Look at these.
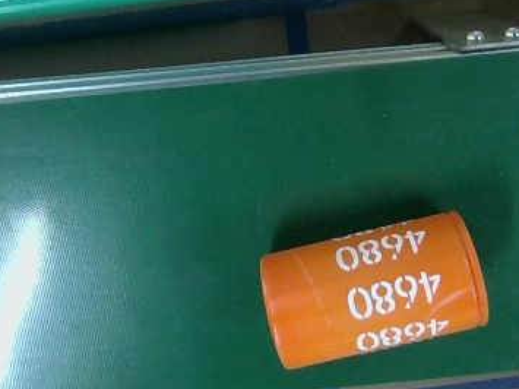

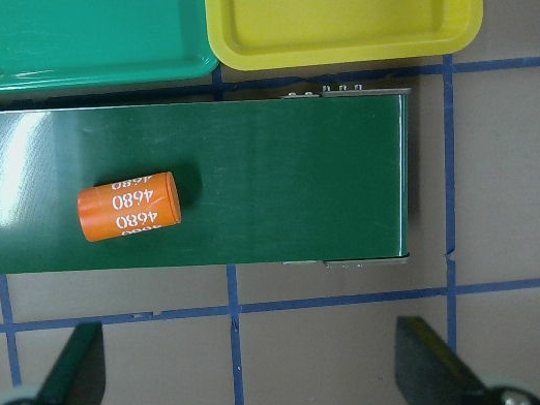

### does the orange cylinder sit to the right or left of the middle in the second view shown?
left

